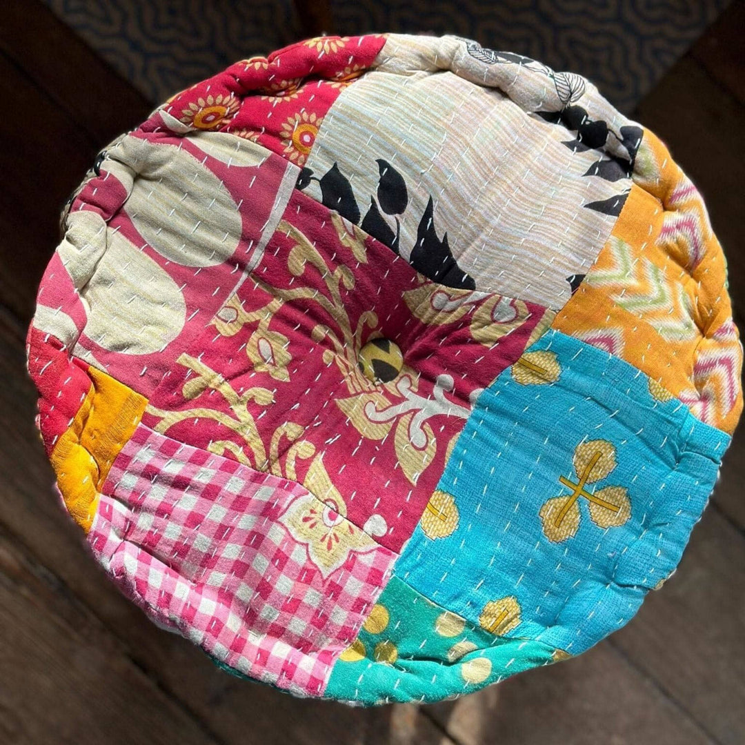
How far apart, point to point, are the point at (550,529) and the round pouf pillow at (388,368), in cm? 13.5 cm.
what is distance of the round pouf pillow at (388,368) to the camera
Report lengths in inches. 25.4 in.
